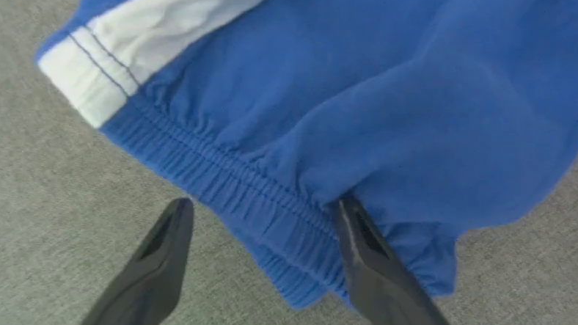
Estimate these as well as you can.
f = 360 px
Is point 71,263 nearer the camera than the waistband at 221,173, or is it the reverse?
The waistband at 221,173 is in front.

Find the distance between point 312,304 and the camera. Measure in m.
Its depth is about 0.12 m.

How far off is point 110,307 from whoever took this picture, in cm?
7 cm.

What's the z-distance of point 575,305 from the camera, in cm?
Point 575,305 sits about 13 cm away.

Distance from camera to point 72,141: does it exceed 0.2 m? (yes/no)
No

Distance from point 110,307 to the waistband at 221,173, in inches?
Just about 2 in.

